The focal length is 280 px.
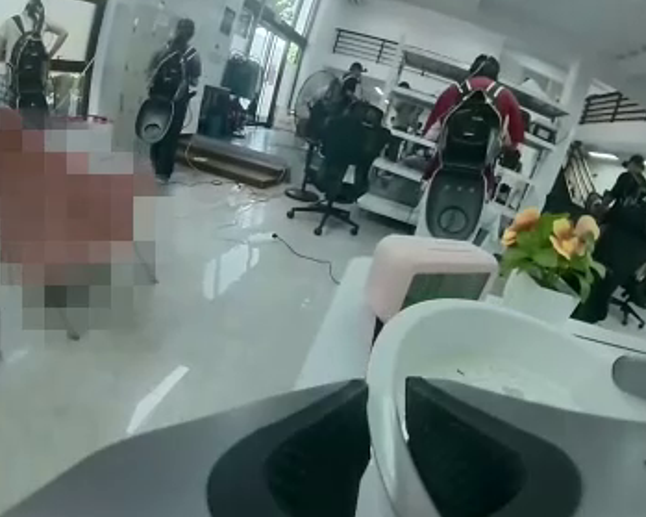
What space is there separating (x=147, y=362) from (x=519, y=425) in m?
1.291

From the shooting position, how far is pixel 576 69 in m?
1.974

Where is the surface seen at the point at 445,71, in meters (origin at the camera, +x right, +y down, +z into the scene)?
(1.202, -1.989, 2.381)

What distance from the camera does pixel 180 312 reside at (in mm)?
1314

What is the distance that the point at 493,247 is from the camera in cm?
205.1

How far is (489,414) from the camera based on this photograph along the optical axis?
6.9 cm

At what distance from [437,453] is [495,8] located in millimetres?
3964

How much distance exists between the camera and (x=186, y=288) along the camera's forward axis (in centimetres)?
146.8

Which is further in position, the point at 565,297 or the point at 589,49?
the point at 589,49

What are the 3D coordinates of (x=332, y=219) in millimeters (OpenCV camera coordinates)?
(85, -384, 2746)

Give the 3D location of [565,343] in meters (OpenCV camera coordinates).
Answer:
(0.159, 0.061, 0.138)

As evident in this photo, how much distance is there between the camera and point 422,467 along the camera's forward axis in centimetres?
8.6

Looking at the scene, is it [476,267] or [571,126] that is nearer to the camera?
[476,267]

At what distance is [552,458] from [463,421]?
1.09 inches

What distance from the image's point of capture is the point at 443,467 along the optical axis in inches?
2.99

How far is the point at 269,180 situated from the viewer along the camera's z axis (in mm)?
3209

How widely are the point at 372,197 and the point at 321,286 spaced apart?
1.969m

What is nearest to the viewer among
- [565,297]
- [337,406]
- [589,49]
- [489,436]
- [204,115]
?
[489,436]

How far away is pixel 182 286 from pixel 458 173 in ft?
5.234

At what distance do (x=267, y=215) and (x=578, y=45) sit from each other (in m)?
4.032

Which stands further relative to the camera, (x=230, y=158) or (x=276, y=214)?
(x=230, y=158)

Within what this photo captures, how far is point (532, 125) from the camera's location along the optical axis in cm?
220.1

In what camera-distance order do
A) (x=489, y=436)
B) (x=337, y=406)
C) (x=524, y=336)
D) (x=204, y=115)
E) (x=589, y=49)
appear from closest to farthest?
(x=489, y=436)
(x=337, y=406)
(x=524, y=336)
(x=589, y=49)
(x=204, y=115)
